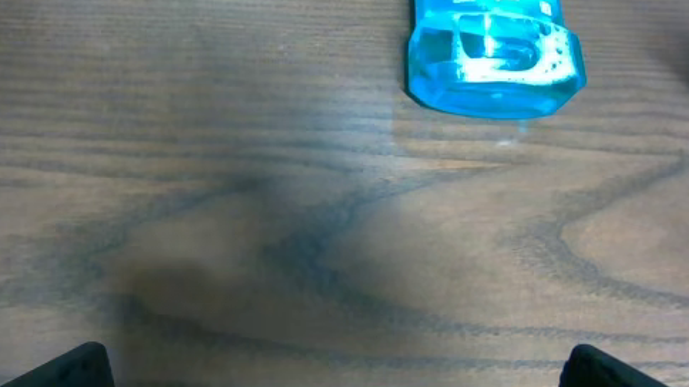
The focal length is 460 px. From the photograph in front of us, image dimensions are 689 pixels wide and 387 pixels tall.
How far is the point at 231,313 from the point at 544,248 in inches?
5.33

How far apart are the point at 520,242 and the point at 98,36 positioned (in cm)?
20.5

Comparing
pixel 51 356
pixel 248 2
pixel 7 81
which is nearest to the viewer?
pixel 51 356

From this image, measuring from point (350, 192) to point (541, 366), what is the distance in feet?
0.342

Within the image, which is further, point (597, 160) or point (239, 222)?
point (597, 160)

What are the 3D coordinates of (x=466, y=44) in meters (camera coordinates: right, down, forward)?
(0.050, -0.061, 0.192)

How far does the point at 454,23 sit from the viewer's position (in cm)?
19.6

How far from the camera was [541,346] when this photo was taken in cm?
18.8

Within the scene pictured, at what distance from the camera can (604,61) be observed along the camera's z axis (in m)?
0.246

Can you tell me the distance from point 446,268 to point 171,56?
150 mm

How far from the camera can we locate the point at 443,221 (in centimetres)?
19.9

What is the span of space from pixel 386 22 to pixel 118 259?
6.42 inches

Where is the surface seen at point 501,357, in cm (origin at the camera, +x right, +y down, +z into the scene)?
(6.2, 6.6, 18.3)

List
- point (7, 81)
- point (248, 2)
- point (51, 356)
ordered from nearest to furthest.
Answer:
point (51, 356) < point (7, 81) < point (248, 2)

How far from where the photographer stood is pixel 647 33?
0.847 feet

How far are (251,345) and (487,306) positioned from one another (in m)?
0.096

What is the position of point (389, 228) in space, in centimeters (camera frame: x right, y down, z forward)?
(1.8, 1.5, 19.4)

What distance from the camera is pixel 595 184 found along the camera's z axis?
21.9 centimetres

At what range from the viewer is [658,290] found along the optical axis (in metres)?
0.205

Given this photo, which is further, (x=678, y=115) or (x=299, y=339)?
(x=678, y=115)

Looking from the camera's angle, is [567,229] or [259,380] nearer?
[259,380]

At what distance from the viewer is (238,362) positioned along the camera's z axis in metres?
0.166

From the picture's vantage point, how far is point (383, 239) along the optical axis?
19.2 cm
